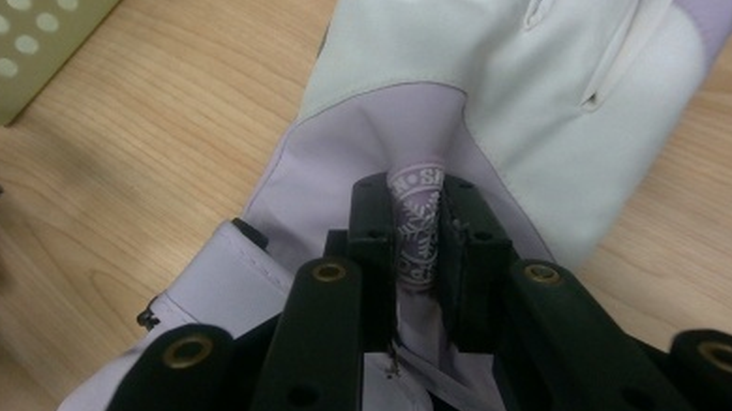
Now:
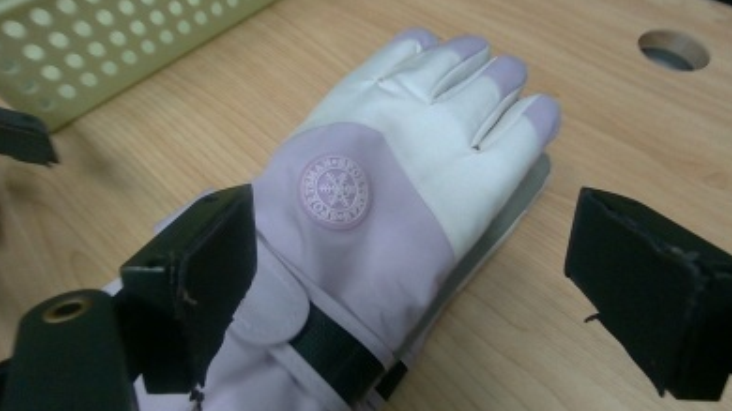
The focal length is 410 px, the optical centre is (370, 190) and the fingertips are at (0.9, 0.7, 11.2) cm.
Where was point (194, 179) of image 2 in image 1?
[204, 153]
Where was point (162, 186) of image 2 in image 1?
[170, 170]
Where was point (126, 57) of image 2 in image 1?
[63, 1]
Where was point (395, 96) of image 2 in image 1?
[476, 8]
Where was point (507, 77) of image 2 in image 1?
out of view
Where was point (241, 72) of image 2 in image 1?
out of view
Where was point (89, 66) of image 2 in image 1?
[20, 27]
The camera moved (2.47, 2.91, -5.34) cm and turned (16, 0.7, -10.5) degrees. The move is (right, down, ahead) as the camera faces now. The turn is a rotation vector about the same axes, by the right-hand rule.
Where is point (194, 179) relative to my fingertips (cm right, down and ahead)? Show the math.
Match in image 1: (204, 153)
Lens distortion: small
Without the rotation = (204, 153) rotated by (-16, -0.7, 10.5) degrees = (197, 237)
Parallax in y = 237 - 179 = 58 px
Pixels from centre = 237 - 190 = 47 px
Depth = (focal length × move down - pixels from centre × move ahead) / parallax = (410 × 2.91 - 47 × (-5.34)) / 58 = (1193.1 - (-250.98)) / 58 = 1444.08 / 58 = 24.9 cm
Right of the camera ≈ -10.8 cm
Down from the camera ≈ -0.7 cm
From the fingertips = (right, down, depth) - fingertips = (-10.8, -0.7, 24.9) - (0.9, 0.7, 11.2) = (-11.7, -1.4, 13.7) cm
Between the fingers? no
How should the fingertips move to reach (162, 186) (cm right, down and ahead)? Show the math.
Match in image 1: (170, 170)
Lens distortion: small
Without the rotation = (170, 170) rotated by (-16, -0.7, 10.5) degrees = (158, 248)
Parallax in y = 248 - 186 = 62 px
Pixels from centre = 248 - 190 = 58 px
Depth = (focal length × move down - pixels from centre × move ahead) / parallax = (410 × 2.91 - 58 × (-5.34)) / 62 = (1193.1 - (-309.72)) / 62 = 1502.82 / 62 = 24.2 cm
Right of the camera = (x - centre x) × depth / focal length = (162 - 370) × 24.2 / 410 = -12.3 cm
Down from the camera = (y - centre y) × depth / focal length = (186 - 190) × 24.2 / 410 = -0.2 cm
From the fingertips = (right, down, depth) - fingertips = (-12.3, -0.2, 24.2) - (0.9, 0.7, 11.2) = (-13.2, -0.9, 13.0) cm
Between the fingers? no
